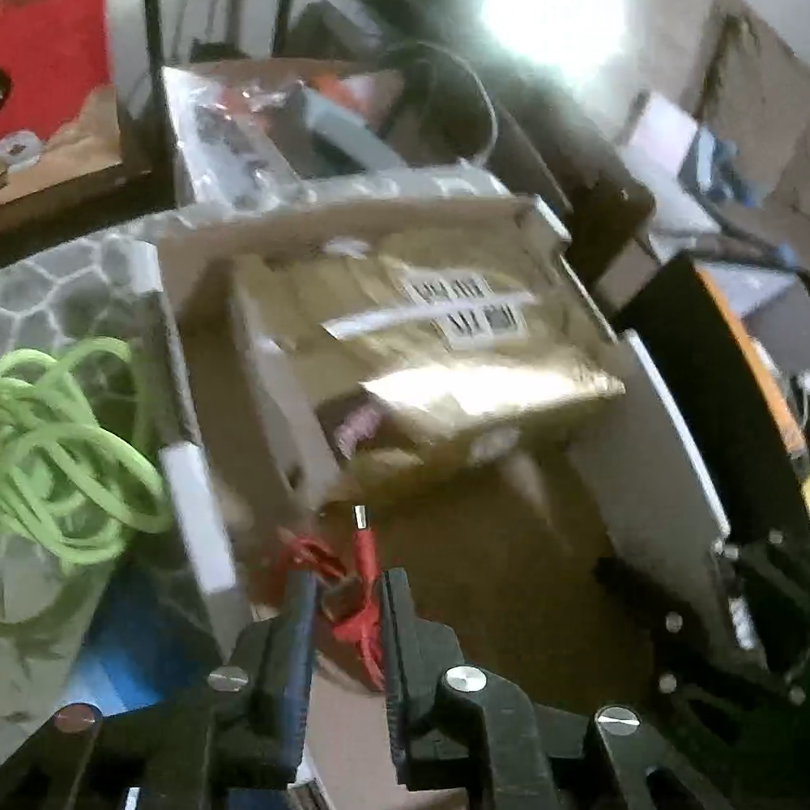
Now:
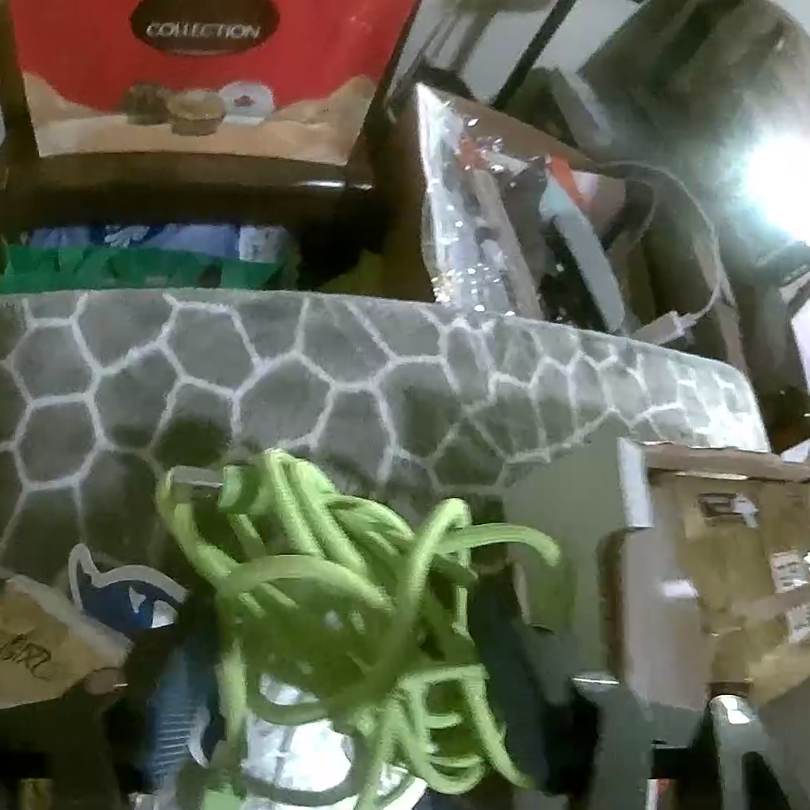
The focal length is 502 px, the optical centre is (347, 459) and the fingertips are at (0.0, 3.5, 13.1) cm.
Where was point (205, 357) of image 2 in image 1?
out of view
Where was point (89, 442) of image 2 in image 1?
out of view
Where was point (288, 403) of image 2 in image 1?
out of view
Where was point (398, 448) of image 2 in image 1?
[63, 337]
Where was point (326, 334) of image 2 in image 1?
[12, 287]
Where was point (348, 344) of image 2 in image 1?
[27, 286]
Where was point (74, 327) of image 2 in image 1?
out of view
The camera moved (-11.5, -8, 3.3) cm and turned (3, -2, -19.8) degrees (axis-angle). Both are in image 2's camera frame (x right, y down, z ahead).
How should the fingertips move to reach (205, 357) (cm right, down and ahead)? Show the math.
In image 1: out of view, so can't triangulate
Depth by eye ≈ 16.0 cm
Right of the camera ≈ -4.7 cm
Down from the camera ≈ -3.4 cm
From the fingertips = (right, down, depth) - fingertips = (-4.7, -3.4, 16.0) - (0.0, 3.5, 13.1) = (-4.7, -6.9, 2.9) cm
Between the fingers? no
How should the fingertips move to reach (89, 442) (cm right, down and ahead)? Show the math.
In image 1: out of view, so can't triangulate
Depth by eye ≈ 14.2 cm
Right of the camera ≈ -8.1 cm
Down from the camera ≈ -0.5 cm
From the fingertips = (right, down, depth) - fingertips = (-8.1, -0.5, 14.2) - (0.0, 3.5, 13.1) = (-8.1, -4.0, 1.1) cm
Between the fingers? no
